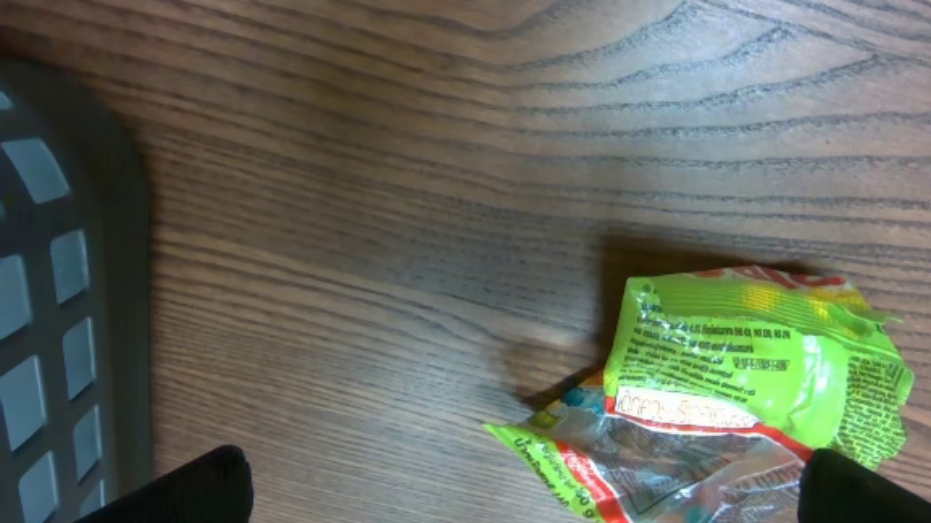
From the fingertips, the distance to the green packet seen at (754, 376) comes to 10 centimeters.
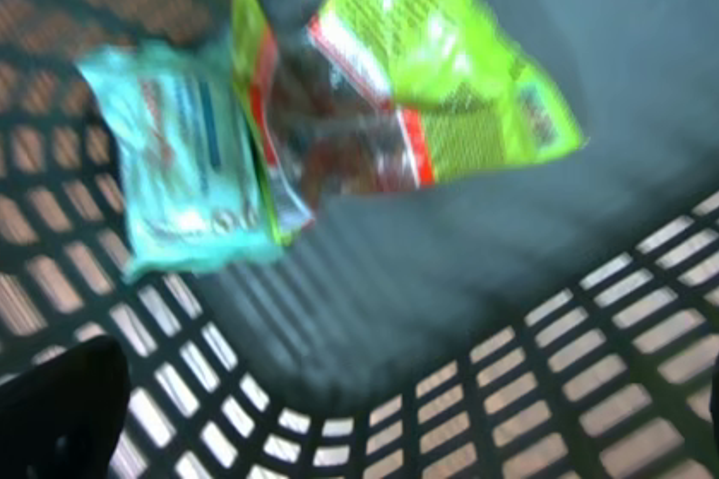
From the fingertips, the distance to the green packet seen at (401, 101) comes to 20 centimeters.
